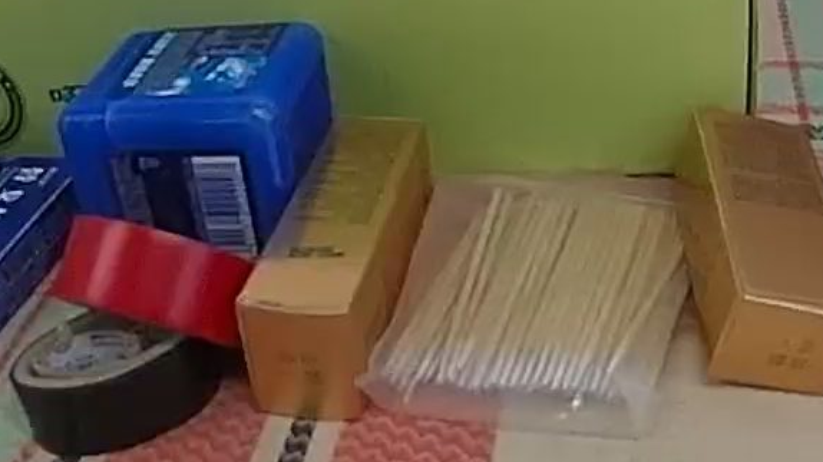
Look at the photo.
Input: If you pull the blue case at (194, 132) toward the centre of the photo, on which side of it are you, right or left?
Output: right
Input: Would you be wrong to say the red tape roll is in neither the centre nor the right of the picture?
Output: no
